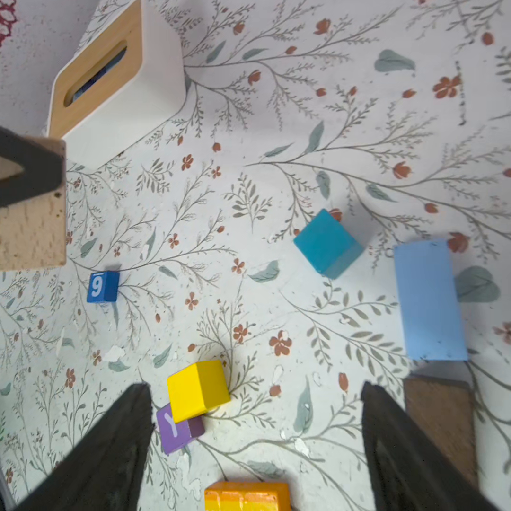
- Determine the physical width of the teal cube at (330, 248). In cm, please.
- 3.5 cm
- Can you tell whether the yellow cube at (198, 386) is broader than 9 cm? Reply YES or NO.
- NO
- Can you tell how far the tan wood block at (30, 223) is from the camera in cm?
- 15.1 cm
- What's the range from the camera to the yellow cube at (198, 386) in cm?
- 21.8 cm
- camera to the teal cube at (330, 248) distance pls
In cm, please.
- 19.6 cm
